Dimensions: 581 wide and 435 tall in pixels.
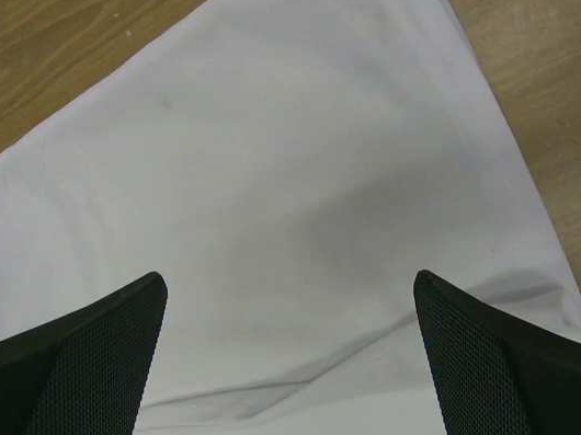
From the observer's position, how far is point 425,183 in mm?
199

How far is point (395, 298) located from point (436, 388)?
95 mm

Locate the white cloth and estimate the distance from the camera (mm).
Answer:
(281, 158), 217 mm

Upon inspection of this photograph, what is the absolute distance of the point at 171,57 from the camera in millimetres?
221

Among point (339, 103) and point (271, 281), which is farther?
point (271, 281)

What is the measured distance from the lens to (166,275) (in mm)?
255

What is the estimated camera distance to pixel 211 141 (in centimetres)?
22.6

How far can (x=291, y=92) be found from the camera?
20.8 cm

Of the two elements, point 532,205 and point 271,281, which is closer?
point 532,205

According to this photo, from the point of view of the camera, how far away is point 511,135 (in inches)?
7.23

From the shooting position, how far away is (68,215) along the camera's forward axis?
26.6 cm

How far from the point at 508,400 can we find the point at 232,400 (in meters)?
0.214

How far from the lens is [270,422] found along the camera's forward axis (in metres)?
0.258

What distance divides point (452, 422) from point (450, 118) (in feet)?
0.423

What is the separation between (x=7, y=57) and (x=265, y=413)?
25.7 cm

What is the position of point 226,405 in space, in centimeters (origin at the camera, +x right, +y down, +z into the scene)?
(-4.0, 11.7, 26.5)

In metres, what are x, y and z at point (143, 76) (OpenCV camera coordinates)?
(-0.077, -0.074, 0.228)

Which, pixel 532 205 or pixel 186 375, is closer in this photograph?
pixel 532 205
